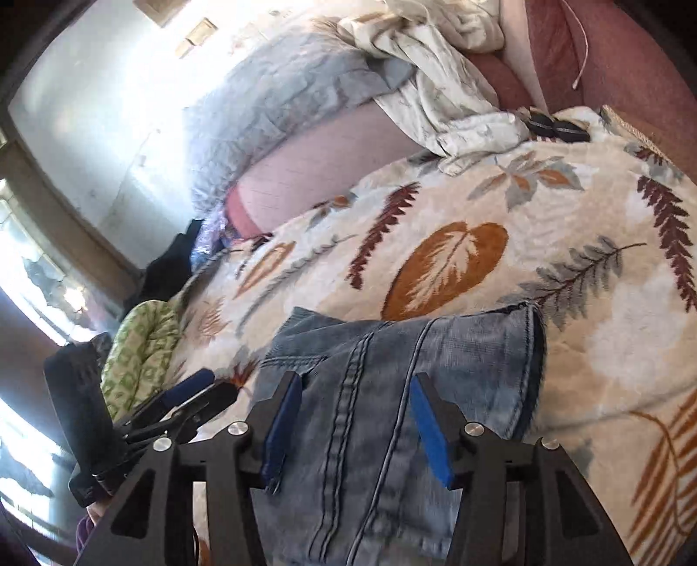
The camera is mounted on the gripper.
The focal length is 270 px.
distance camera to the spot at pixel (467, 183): 13 in
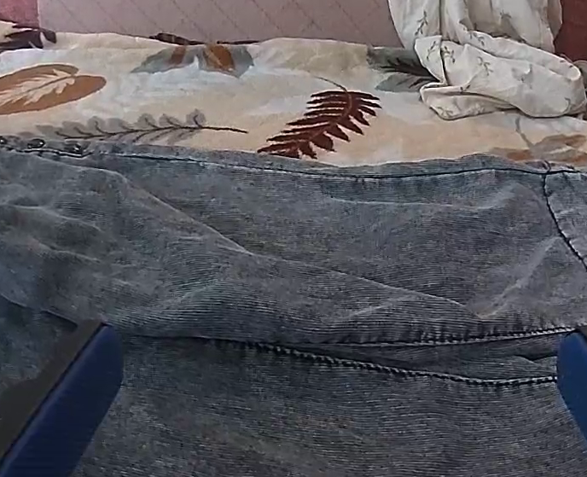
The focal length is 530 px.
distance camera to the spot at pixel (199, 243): 11 in
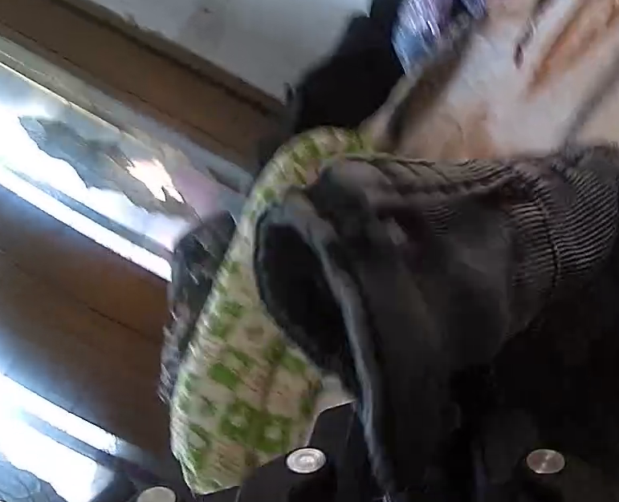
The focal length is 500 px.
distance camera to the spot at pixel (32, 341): 42 in
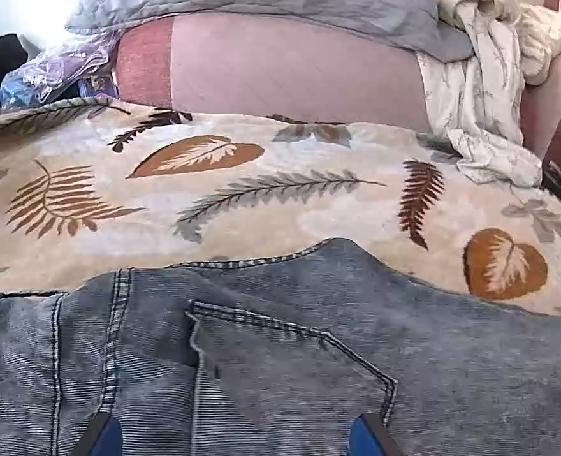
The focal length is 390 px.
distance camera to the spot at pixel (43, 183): 16 in
